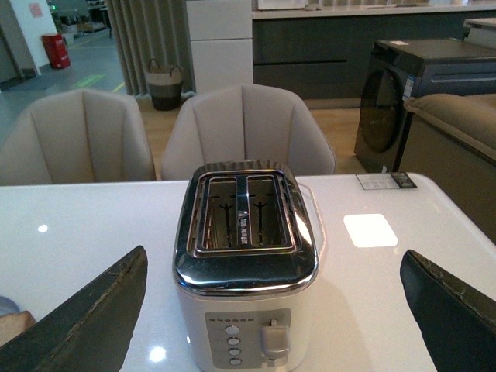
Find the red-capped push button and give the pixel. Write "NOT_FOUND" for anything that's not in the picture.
NOT_FOUND
